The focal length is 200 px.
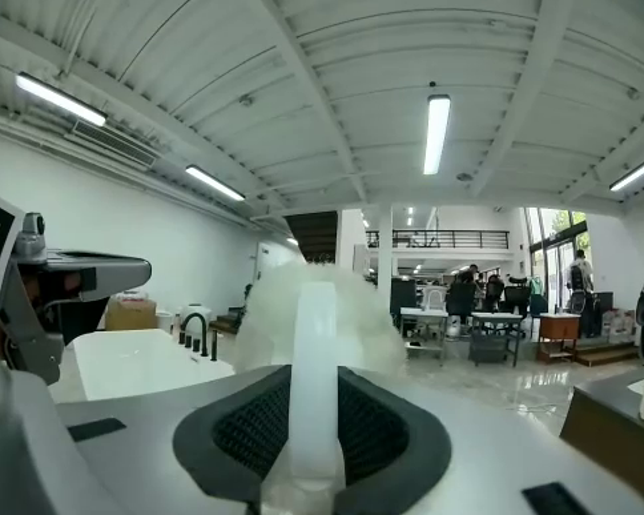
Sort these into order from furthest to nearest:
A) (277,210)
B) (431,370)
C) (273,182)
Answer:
1. (277,210)
2. (273,182)
3. (431,370)

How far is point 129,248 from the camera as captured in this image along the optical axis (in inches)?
106.38

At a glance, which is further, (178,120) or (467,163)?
(467,163)

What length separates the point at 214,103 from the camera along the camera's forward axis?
1.754 metres

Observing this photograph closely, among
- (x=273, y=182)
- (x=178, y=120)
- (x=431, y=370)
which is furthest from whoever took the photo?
(x=273, y=182)

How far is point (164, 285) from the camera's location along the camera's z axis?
10.773 feet

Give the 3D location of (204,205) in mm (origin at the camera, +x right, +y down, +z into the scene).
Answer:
(-2422, -1097, 3772)

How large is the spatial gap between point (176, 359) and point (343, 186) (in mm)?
3569

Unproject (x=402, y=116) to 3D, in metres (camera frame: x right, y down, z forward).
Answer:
(0.877, -1.537, 1.892)

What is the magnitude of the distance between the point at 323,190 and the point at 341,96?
2086 millimetres

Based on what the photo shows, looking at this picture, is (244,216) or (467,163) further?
(244,216)

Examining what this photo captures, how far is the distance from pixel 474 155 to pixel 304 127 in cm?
227.6

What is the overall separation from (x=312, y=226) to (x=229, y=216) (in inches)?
77.95

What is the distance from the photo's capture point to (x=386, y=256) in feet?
11.127

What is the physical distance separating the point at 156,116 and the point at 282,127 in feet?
4.954

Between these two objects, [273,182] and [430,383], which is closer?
[430,383]

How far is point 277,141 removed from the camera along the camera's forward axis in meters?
2.491

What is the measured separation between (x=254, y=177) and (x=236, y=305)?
3389 mm

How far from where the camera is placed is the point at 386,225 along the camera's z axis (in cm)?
348.8

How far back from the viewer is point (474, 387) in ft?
5.709

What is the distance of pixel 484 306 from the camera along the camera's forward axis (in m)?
3.194

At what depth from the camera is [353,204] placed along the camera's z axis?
12.388ft

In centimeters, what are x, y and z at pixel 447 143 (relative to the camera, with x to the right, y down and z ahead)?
(158.8, -145.7, 216.3)
